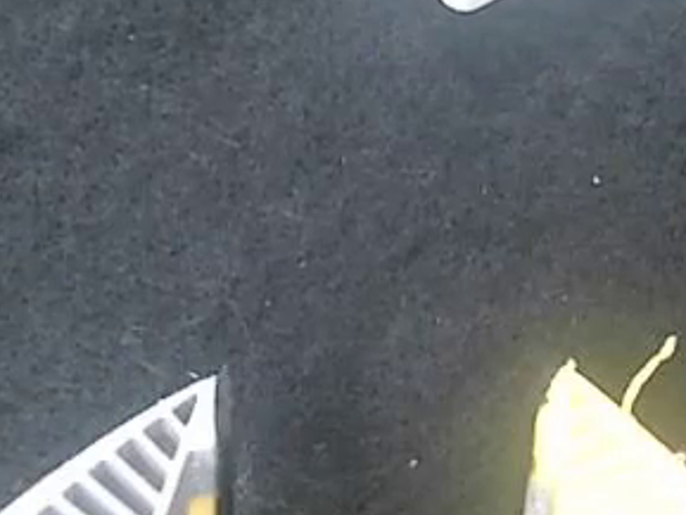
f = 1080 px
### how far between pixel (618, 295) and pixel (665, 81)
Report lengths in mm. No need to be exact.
~35 mm

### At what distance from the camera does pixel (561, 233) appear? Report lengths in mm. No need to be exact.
~157 mm

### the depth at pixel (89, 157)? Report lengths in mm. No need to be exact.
~153 mm

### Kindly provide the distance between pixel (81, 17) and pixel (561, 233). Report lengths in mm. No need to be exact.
~77 mm

